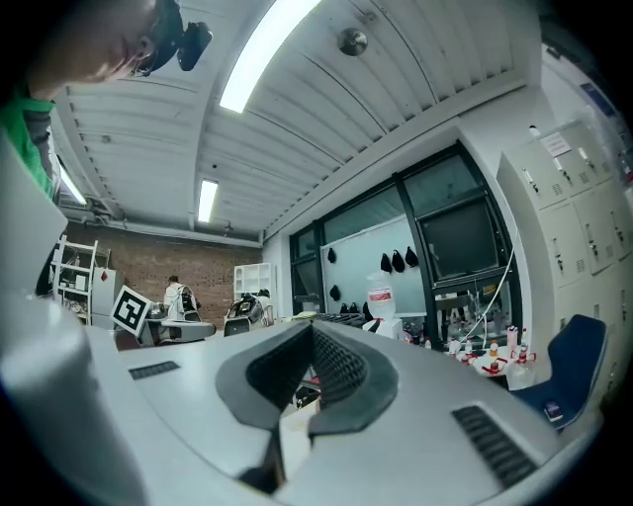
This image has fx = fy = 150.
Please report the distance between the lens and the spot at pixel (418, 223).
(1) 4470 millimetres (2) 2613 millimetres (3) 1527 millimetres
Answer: (3)
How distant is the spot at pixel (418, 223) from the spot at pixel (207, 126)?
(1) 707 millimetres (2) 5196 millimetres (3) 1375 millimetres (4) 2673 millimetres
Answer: (4)
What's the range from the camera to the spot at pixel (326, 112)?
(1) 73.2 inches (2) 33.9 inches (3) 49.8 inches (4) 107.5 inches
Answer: (3)
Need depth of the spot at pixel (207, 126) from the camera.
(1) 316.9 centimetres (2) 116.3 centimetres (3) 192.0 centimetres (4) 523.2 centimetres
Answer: (2)
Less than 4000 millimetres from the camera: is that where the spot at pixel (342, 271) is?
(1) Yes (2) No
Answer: (1)
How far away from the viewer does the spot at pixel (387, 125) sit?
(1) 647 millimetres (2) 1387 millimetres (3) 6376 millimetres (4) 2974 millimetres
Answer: (2)
